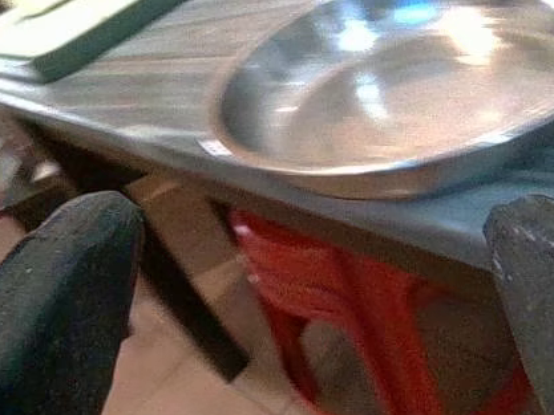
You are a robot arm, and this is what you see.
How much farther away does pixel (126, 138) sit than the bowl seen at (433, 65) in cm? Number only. 8.9
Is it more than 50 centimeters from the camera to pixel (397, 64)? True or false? False
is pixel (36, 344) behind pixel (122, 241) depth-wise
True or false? False
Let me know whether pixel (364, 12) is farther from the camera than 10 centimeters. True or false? True
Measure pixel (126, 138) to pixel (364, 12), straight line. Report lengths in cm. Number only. 14.9
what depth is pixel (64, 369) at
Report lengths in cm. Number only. 6.9
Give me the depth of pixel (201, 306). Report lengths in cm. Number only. 94.6
